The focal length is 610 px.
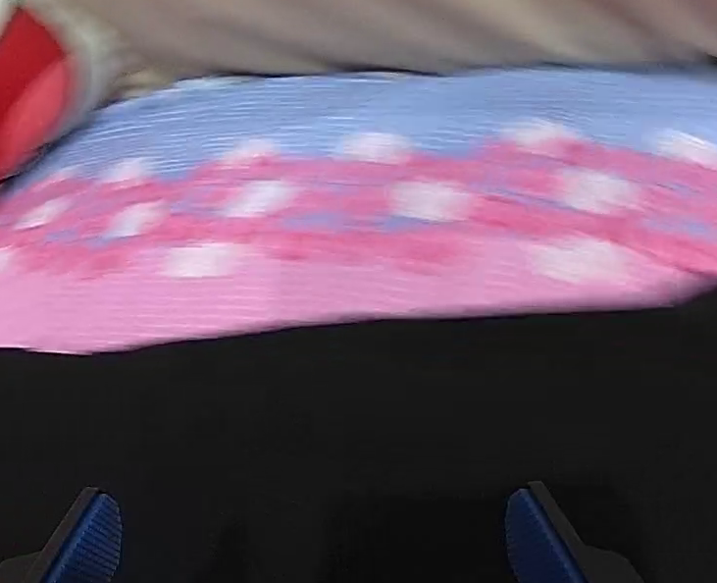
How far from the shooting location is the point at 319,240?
322 mm

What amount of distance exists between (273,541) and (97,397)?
4.36 inches

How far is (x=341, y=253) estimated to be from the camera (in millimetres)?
310

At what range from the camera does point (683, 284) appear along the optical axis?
0.25 metres

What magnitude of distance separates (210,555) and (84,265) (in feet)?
0.79

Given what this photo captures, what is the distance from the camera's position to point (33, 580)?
0.08 meters

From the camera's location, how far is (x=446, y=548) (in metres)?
0.17

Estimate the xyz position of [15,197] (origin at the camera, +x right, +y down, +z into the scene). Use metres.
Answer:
(-0.297, -0.087, 0.467)

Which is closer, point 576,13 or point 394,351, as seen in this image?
point 394,351

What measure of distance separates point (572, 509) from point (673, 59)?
1.033ft

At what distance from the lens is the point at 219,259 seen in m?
0.33

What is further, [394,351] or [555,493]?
[394,351]

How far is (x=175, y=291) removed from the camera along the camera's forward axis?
31.7cm

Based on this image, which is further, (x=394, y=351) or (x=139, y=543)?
(x=394, y=351)

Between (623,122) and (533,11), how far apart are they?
8.9 cm

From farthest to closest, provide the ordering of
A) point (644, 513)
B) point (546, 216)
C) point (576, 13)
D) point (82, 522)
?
point (576, 13), point (546, 216), point (644, 513), point (82, 522)

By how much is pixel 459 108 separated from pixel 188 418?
0.903ft

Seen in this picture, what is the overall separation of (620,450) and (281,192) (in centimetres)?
25.5

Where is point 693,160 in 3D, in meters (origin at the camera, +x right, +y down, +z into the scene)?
(0.194, -0.078, 0.309)

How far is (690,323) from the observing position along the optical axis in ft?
0.62

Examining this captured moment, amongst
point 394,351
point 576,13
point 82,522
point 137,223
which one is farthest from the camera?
point 137,223

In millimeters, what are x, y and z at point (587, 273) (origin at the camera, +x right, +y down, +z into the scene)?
(104, -9, 264)

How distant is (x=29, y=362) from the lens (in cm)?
27.1
